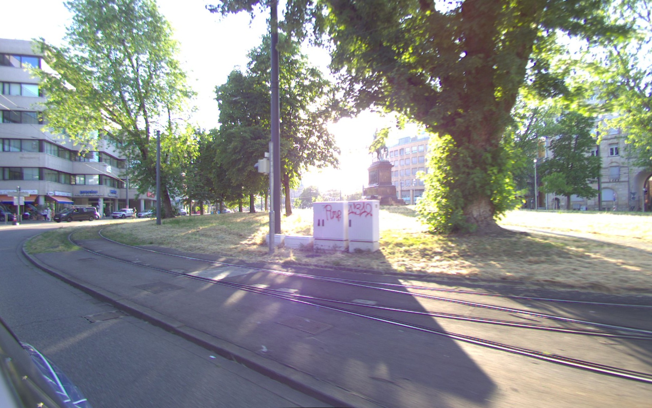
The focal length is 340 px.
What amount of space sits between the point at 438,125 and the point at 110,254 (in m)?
11.3

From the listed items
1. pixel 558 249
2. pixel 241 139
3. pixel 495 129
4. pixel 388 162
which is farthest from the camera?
pixel 388 162

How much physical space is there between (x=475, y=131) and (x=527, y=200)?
246cm

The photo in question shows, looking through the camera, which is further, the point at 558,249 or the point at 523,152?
the point at 523,152

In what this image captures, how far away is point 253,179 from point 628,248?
21960mm

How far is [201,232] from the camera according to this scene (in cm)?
1611

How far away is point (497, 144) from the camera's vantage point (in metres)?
9.76

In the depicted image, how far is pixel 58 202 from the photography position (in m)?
50.6

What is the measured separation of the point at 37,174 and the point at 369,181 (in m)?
47.9

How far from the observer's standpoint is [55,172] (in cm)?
5397

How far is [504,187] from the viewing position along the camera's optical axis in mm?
9470

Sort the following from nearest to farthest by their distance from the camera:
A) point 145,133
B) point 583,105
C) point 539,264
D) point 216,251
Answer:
point 539,264, point 583,105, point 216,251, point 145,133

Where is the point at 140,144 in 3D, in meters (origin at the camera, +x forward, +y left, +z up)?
(30.50, 16.25, 5.11)

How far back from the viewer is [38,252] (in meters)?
11.8

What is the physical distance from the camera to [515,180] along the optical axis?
32.3 feet

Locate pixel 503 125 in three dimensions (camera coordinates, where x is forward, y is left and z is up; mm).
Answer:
(9323, -5024, 2076)

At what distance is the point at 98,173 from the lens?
194 feet

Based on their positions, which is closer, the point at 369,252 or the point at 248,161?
the point at 369,252

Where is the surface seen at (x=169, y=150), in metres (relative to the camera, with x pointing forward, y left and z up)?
(30.98, 13.80, 4.63)

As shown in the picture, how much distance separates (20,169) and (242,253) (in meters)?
56.0

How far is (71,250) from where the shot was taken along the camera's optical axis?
493 inches

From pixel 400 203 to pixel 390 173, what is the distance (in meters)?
4.13
